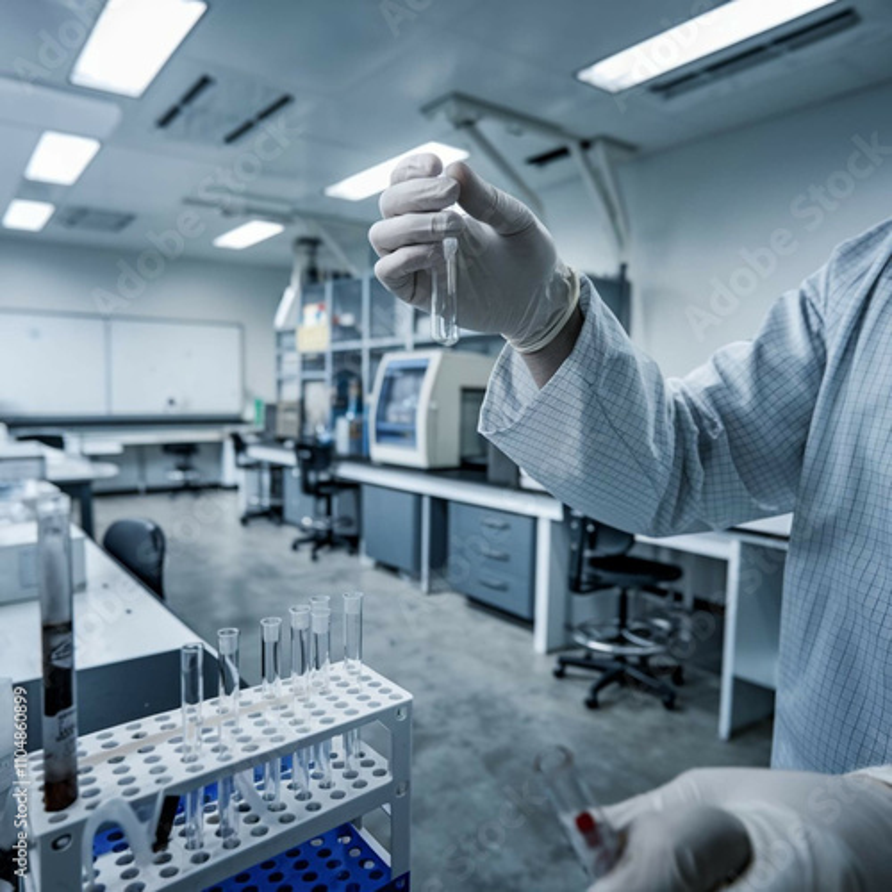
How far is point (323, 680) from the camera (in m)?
0.710
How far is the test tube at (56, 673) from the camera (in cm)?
52.2
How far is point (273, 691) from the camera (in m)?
0.697
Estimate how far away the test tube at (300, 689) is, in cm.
68.9
